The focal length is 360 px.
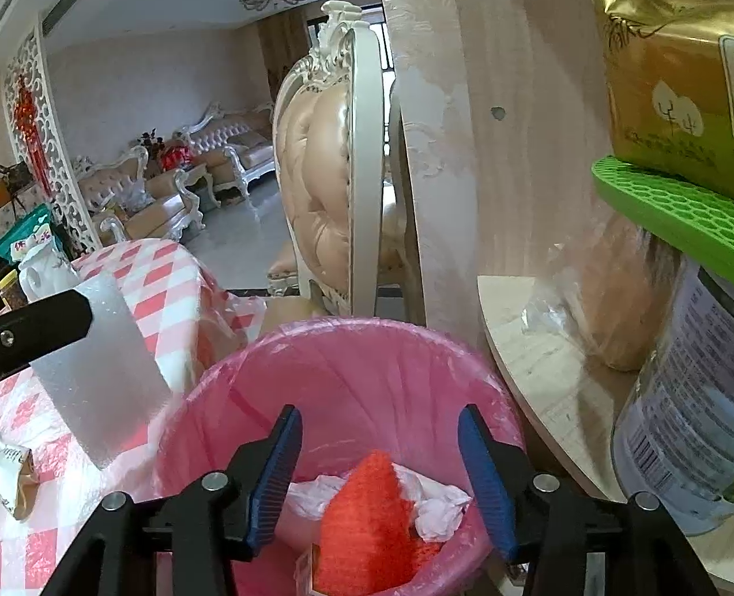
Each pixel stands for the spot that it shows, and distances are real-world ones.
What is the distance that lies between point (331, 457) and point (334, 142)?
38.4 cm

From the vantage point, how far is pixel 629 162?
88 mm

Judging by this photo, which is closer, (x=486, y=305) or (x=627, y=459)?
(x=627, y=459)

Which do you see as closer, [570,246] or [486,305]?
[570,246]

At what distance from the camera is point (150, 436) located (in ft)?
0.777

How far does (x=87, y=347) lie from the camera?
13.0 centimetres

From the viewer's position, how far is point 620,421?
0.451 feet

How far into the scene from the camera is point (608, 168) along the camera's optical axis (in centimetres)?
10.2

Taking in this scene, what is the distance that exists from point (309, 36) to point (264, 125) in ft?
5.263

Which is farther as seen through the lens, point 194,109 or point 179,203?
point 194,109

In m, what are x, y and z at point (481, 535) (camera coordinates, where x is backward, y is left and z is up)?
(-0.127, -0.051, -0.106)

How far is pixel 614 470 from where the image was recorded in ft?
0.421

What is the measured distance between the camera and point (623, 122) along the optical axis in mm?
80

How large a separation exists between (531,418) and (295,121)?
1.836ft

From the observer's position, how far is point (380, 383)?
0.315 m

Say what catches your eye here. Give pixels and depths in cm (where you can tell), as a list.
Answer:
- orange mesh (371, 523)
- pink-lined bin (353, 361): 30.8 cm

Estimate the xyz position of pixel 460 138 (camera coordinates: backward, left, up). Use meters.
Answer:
(-0.253, -0.072, 0.126)

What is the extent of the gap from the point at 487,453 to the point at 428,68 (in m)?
0.261
